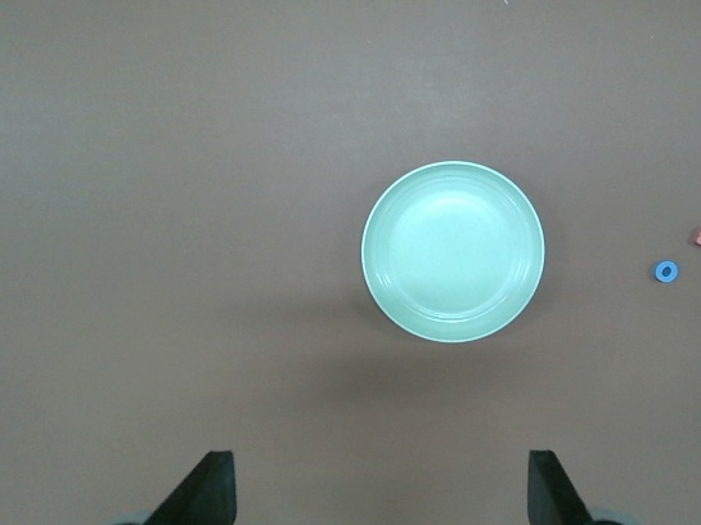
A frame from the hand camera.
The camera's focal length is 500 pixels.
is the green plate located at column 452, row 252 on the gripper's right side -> Yes.
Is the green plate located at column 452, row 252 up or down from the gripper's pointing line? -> Up.
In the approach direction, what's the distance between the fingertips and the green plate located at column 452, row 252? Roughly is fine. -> About 0.40 meters.
